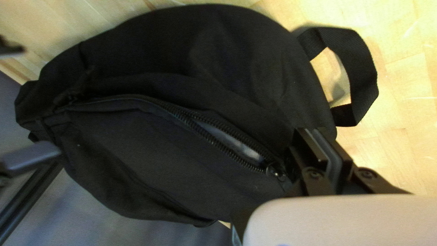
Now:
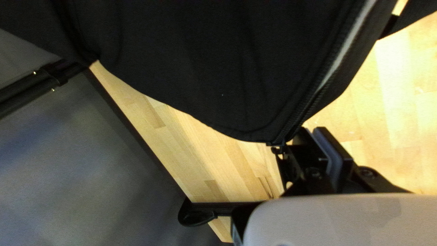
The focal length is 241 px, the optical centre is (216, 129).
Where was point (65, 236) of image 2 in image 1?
out of view
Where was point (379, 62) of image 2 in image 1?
hidden
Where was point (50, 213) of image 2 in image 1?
[100, 235]
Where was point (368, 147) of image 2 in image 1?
hidden
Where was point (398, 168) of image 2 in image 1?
hidden
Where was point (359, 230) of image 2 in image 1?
on the gripper
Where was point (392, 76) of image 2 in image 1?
hidden
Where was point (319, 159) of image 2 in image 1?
on the gripper
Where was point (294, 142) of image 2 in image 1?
on the gripper
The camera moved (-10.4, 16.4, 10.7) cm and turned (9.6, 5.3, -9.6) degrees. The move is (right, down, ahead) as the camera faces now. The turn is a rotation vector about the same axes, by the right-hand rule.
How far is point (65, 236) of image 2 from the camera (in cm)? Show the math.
In image 1: out of view, so can't triangulate
Depth ≈ 46.1 cm
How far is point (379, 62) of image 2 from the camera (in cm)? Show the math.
In image 1: hidden, so can't triangulate
Depth ≈ 24.6 cm
